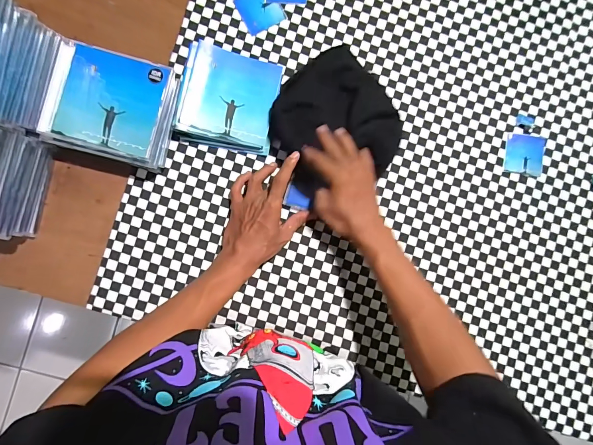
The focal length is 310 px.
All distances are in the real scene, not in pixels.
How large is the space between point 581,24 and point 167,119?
0.678 meters

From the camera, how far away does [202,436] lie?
0.180 m

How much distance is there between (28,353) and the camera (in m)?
1.283

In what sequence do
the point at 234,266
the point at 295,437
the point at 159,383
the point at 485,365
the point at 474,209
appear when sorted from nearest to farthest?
the point at 295,437 → the point at 159,383 → the point at 485,365 → the point at 234,266 → the point at 474,209

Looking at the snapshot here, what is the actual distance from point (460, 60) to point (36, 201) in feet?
2.174

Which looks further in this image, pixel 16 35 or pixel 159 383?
pixel 16 35

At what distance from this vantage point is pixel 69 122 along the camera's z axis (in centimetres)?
40.1

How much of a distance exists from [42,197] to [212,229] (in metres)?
0.240

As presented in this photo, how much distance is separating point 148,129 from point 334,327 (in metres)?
0.374

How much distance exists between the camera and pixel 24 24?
0.351 m

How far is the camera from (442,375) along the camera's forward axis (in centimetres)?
32.0

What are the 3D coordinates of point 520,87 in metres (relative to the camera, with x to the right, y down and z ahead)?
(0.359, -0.216, 0.503)

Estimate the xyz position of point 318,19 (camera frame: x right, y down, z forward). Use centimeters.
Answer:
(3.4, -31.4, 48.5)

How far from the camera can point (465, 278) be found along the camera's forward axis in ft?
1.581

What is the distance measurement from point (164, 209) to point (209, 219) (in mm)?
65

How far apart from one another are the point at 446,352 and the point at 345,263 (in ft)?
0.598

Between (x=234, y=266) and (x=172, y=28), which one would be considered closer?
(x=234, y=266)

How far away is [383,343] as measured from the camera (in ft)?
1.525

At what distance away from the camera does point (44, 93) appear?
1.317 feet

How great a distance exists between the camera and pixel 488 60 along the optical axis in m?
0.503

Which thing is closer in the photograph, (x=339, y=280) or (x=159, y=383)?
(x=159, y=383)

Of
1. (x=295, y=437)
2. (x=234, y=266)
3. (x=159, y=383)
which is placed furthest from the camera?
(x=234, y=266)

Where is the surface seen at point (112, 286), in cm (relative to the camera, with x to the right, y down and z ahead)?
(-26.1, 9.1, 44.7)
